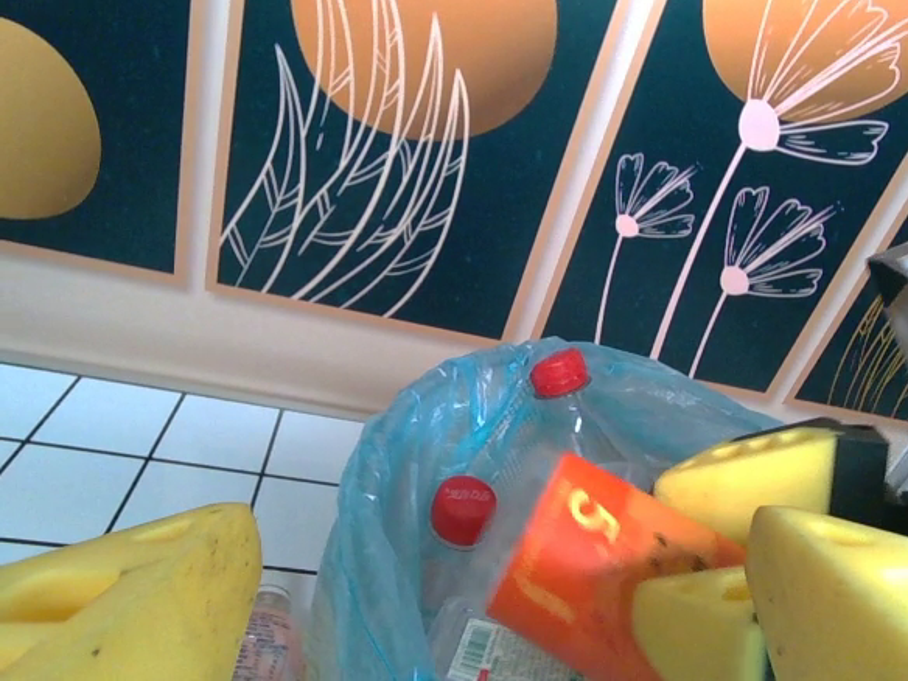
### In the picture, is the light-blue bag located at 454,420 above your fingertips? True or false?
True.

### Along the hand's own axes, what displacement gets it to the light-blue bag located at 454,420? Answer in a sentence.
The hand-frame displacement from the fingertips to the light-blue bag located at 454,420 is 2.3 cm left, 11.6 cm down and 18.6 cm forward.

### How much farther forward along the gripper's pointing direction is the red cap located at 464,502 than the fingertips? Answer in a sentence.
The fingertips would draw even with the red cap located at 464,502 after a forward move of 14.4 cm.

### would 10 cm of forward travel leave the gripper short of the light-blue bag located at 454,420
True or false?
true

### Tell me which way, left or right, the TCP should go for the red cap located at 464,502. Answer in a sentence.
Measured against the claw, the red cap located at 464,502 lies left.

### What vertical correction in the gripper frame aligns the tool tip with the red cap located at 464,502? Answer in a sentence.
The gripper's vertical error to the red cap located at 464,502, expressed in its own frame, is 13.1 cm down.

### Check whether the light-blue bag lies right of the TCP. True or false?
false

